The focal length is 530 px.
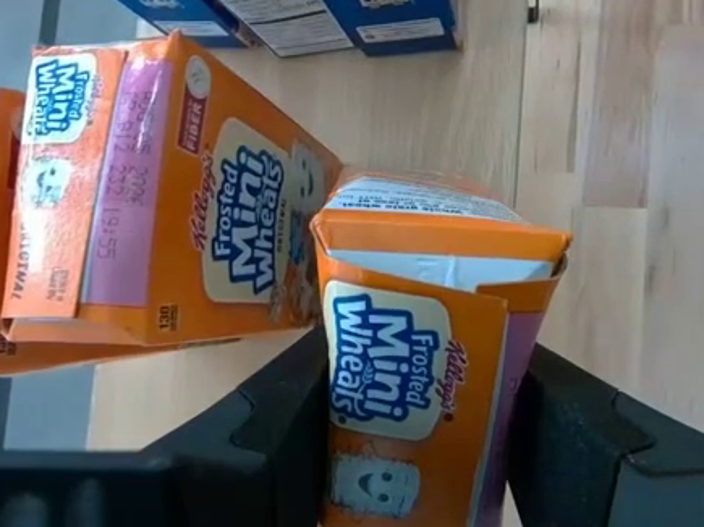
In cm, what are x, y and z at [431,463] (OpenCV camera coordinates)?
(1.2, 3.0, 7.8)

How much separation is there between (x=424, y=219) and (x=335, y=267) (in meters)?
0.01

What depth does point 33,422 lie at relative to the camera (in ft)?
5.27

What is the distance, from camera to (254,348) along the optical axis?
0.775ft

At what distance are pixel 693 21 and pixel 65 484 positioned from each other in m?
0.40

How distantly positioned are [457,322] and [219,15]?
0.633 feet

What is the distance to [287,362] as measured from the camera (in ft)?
0.28

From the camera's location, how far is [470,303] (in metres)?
0.07

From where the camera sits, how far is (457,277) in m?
0.07

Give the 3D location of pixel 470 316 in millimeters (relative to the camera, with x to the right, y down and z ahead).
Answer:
(16, 7, 71)

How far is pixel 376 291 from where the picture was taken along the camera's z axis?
0.07 meters

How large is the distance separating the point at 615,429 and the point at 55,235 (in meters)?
0.11

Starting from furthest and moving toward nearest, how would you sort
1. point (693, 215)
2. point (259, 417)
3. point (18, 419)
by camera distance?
point (18, 419) > point (693, 215) > point (259, 417)

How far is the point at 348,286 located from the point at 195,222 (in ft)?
0.22

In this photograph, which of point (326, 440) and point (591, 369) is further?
point (591, 369)

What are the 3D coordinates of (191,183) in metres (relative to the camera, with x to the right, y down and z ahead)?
(-0.038, -0.019, 0.125)

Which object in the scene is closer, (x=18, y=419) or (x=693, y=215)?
(x=693, y=215)

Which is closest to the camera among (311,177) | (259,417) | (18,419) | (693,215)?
(259,417)

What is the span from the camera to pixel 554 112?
0.34m

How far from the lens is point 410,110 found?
0.724ft

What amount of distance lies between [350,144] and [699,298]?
23.4 centimetres

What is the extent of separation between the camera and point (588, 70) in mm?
337
